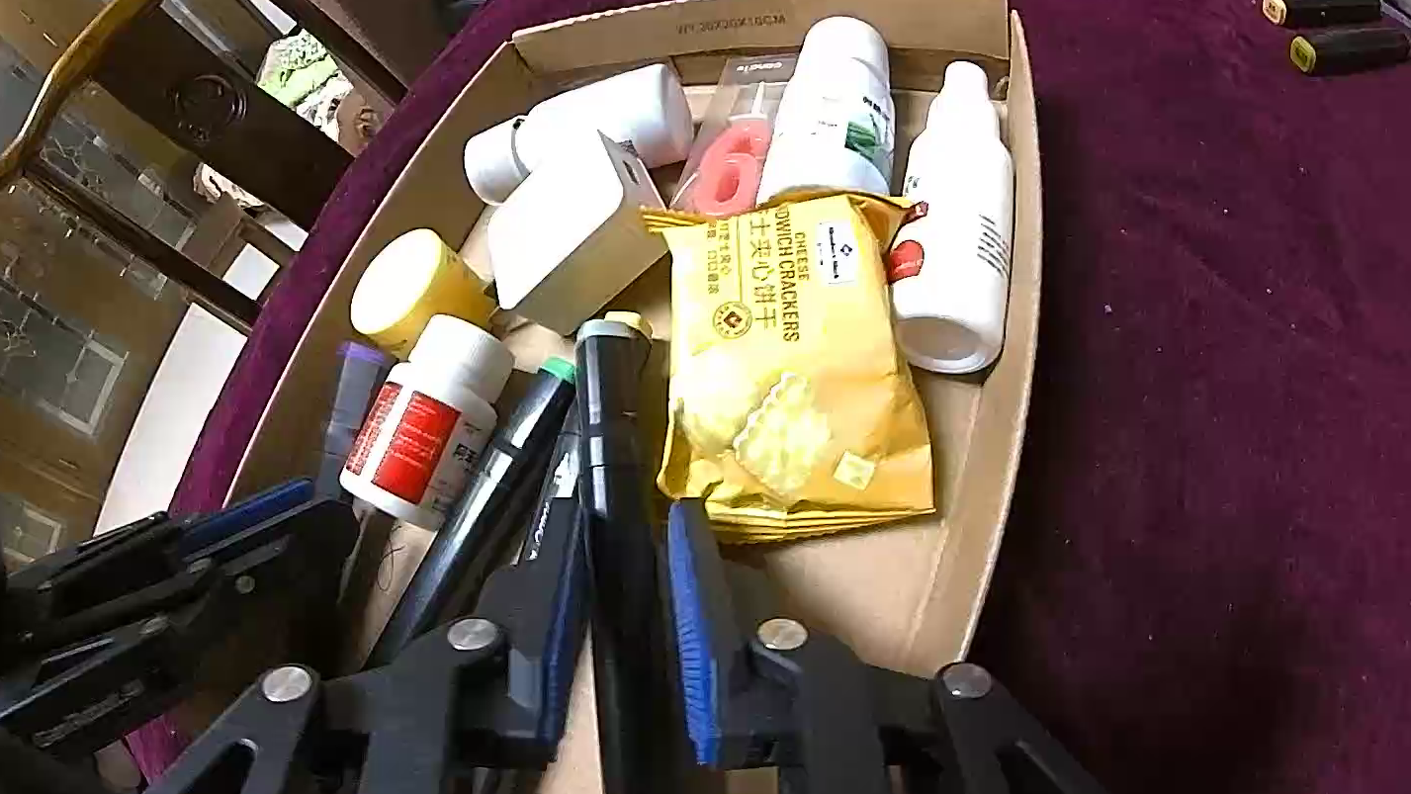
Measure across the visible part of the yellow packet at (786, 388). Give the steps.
Actual size ≈ 7.1 cm
Edges: (769, 208), (801, 536)
Size in the image = √((801 − 769)² + (536 − 208)²) = 330 px
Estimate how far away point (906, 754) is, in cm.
6.2
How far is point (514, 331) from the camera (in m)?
0.195
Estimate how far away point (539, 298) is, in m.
0.165
